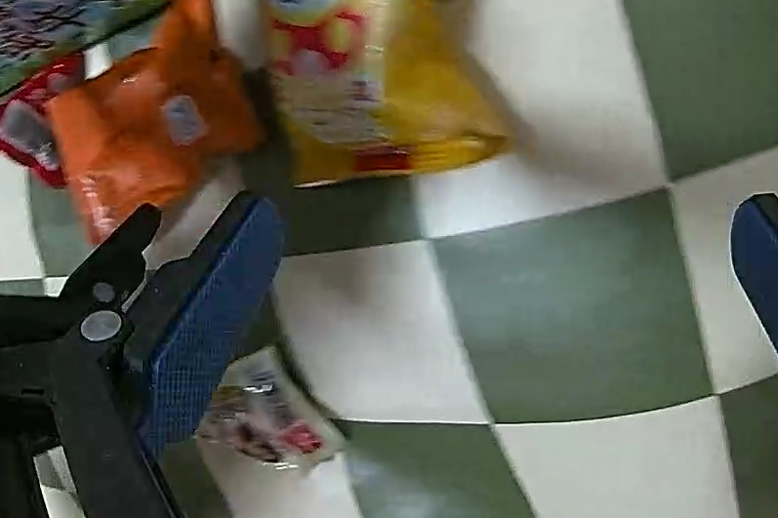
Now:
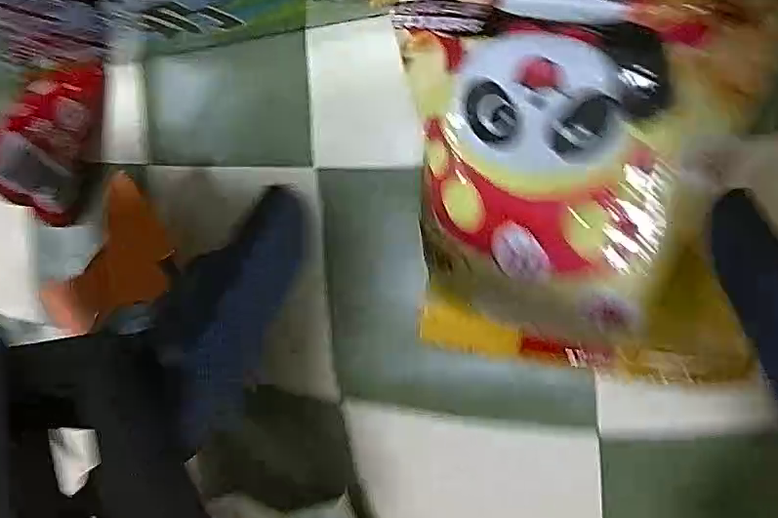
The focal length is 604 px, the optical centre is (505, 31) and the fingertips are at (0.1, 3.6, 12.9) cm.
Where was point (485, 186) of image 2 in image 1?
[287, 29]
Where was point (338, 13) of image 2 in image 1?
out of view
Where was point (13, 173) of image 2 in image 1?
[16, 131]
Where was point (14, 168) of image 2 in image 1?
[17, 127]
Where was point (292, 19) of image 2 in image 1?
out of view
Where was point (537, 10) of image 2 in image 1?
out of view
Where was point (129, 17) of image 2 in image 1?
out of view
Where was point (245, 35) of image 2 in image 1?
out of view
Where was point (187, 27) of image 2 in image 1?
out of view
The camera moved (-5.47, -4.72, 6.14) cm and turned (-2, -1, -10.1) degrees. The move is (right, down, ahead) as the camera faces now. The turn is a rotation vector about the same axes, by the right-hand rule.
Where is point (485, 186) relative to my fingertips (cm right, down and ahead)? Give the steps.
Same point in image 1: (287, 29)
Lens distortion: small
With the camera's turn undone = (287, 29) rotated by (2, 1, 10.1) degrees = (304, -29)
Disparity in y = -29 − 186 = -215 px
Pixels from centre = -29 − 31 = -60 px
Depth = (focal length × move down − pixels from centre × move ahead) ÷ disparity = (604 × (-4.72) − (-60) × 6.14) ÷ (-215) = (-2850.88 − (-368.4)) ÷ (-215) = -2482.48 ÷ (-215) = 11.5 cm
Right of the camera = (x − centre x) × depth ÷ focal length = (485 − 505) × 11.5 ÷ 604 = -0.4 cm
Down from the camera = (y − centre y) × depth ÷ focal length = (186 − 31) × 11.5 ÷ 604 = 3.0 cm
From the fingertips = (right, down, depth) − fingertips = (-0.4, 3.0, 11.5) − (0.1, 3.6, 12.9) = (-0.5, -0.6, -1.4) cm
Between the fingers? yes
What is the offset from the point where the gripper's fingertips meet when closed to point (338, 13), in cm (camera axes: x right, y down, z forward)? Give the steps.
Same point in image 1: out of view, so can't triangulate
Depth by eye ≈ 14.8 cm
Right of the camera = (x − centre x) × depth ÷ focal length = (338 − 505) × 14.8 ÷ 604 = -4.1 cm
Down from the camera = (y − centre y) × depth ÷ focal length = (13 − 31) × 14.8 ÷ 604 = -0.4 cm
From the fingertips = (right, down, depth) − fingertips = (-4.1, -0.4, 14.8) − (0.1, 3.6, 12.9) = (-4.2, -4.0, 1.9) cm
Between the fingers? no
